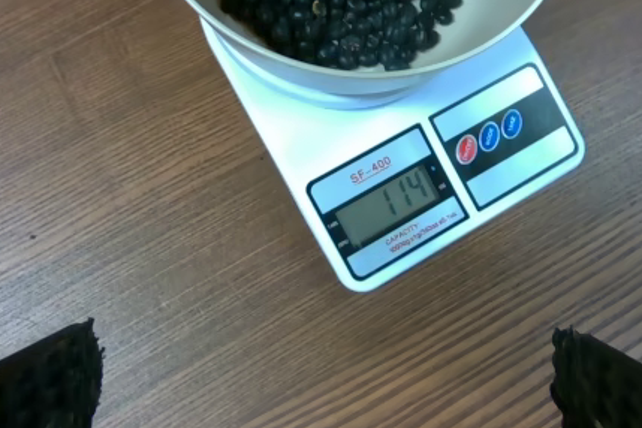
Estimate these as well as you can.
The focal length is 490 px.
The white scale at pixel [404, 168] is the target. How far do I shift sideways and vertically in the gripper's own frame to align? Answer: 0.034 m right, 0.030 m down
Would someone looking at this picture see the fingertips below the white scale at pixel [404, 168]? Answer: yes
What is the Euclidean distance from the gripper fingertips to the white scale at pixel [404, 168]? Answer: 0.162 m
